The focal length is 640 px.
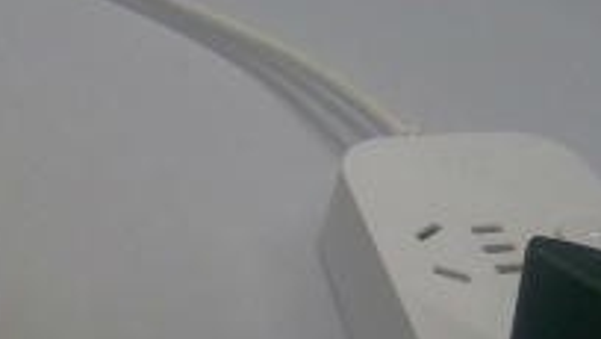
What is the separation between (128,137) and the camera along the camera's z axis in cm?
22.2

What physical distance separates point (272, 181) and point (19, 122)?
0.094 meters

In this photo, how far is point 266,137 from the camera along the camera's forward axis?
0.233m

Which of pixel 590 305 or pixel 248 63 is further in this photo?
pixel 248 63

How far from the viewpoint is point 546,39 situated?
1.072ft

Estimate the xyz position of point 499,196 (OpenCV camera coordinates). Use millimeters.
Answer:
(48, 7, 170)

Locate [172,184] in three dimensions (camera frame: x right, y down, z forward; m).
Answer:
(-0.042, 0.005, 0.205)

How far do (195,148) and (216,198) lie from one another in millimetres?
27

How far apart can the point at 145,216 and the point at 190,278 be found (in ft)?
0.095

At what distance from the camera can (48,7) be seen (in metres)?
0.296

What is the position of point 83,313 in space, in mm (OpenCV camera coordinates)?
(-56, 37, 157)

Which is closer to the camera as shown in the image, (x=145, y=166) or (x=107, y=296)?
(x=107, y=296)

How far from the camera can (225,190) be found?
0.207m

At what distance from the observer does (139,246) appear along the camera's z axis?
181 millimetres

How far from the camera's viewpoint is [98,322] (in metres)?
0.156

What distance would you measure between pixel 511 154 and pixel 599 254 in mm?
93

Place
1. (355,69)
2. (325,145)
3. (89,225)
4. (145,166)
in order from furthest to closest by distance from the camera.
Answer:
(355,69) → (325,145) → (145,166) → (89,225)

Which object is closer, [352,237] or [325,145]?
[352,237]

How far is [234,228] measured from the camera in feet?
0.633

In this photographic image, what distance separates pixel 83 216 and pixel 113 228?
1.1 centimetres

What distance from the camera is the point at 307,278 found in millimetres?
181

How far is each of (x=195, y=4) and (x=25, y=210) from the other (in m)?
0.165

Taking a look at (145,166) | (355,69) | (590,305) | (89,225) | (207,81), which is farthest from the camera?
(355,69)
